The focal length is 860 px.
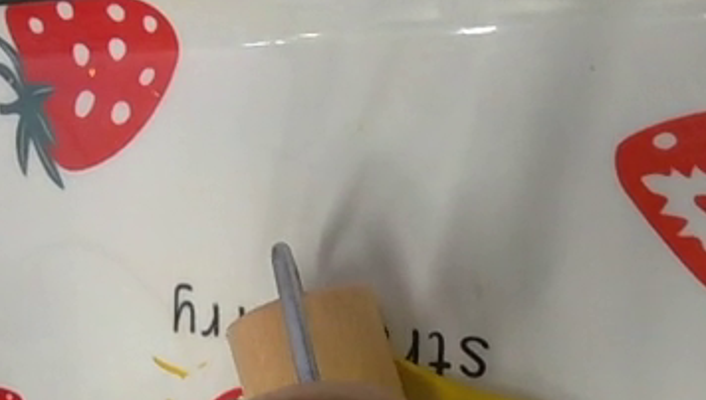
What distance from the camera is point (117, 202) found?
287mm

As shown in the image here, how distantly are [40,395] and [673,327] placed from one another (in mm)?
225

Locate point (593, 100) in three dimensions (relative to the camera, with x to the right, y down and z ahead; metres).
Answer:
(0.058, -0.023, 0.211)

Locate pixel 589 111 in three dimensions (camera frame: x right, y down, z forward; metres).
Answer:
(0.057, -0.021, 0.212)

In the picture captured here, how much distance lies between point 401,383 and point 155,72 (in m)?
0.126

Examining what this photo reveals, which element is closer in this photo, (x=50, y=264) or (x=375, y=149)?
(x=375, y=149)

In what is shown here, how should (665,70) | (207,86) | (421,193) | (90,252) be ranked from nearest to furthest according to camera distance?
(665,70)
(421,193)
(207,86)
(90,252)

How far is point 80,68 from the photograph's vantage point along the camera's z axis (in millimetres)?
293

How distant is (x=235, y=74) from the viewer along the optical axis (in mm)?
263

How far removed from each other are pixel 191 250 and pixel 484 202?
99mm

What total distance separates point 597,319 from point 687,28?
70mm

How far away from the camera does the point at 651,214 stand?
0.672 feet

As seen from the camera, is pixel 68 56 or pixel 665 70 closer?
pixel 665 70

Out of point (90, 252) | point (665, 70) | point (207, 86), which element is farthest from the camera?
point (90, 252)

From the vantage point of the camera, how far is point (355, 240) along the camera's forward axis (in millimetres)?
243

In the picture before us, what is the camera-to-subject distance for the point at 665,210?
0.203 m

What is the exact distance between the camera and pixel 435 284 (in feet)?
0.762

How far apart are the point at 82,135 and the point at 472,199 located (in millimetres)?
142

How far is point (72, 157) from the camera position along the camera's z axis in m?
0.297

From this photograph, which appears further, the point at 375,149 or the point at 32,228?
the point at 32,228

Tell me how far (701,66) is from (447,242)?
0.243 feet

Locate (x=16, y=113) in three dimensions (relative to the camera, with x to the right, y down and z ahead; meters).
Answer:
(-0.119, -0.030, 0.308)

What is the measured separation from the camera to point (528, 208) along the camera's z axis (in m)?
0.219
